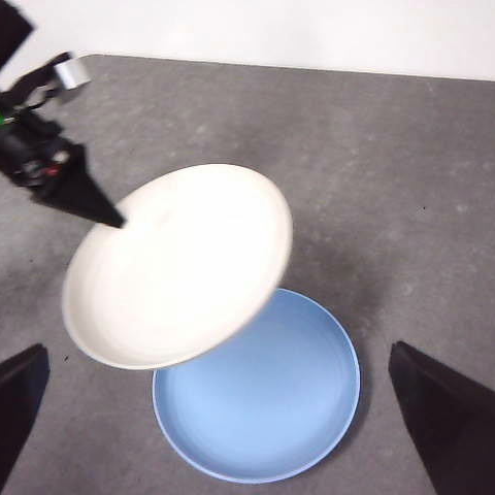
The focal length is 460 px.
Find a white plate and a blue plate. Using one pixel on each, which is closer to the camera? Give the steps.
White plate: pixel (180, 268), depth ≈ 38.1 cm
Blue plate: pixel (272, 403), depth ≈ 44.6 cm
Depths: 38.1 < 44.6
Closer: white plate
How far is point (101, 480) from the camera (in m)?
0.435
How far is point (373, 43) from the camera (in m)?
0.743
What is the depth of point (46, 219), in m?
0.693
